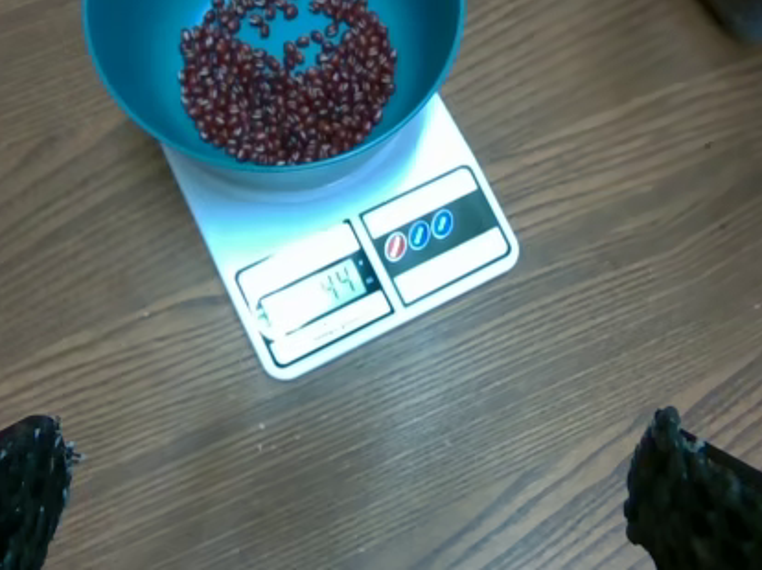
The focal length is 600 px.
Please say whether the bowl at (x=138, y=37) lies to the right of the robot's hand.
no
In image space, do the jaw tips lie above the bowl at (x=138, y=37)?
No.
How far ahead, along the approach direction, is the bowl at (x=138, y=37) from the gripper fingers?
About 23.5 cm along the axis.
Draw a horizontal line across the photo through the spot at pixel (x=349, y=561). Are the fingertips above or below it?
The fingertips appear above the spot at pixel (x=349, y=561) in the photo.
